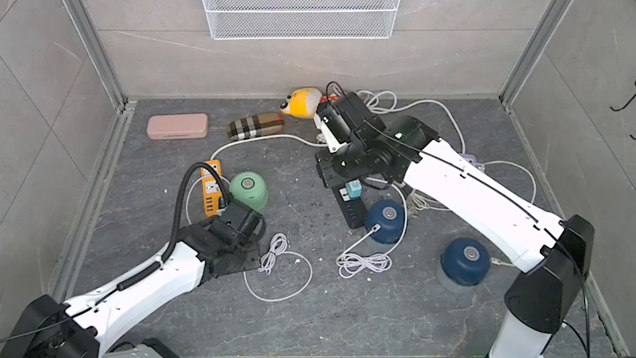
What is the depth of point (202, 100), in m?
1.23
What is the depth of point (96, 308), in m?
0.46
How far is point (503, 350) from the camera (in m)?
0.62
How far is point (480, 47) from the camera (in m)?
1.13
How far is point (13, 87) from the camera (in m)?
0.81
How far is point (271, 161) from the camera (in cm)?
109.1
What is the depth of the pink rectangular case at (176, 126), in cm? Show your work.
Edge pixels: (146, 126), (207, 126)
Real size ≈ 16.9 cm
Apparent size = 207 - 146 = 61 px
Focal length ≈ 410 px
Depth = focal length · real size / apparent size = 410 · 16.9 / 61 = 113.6 cm
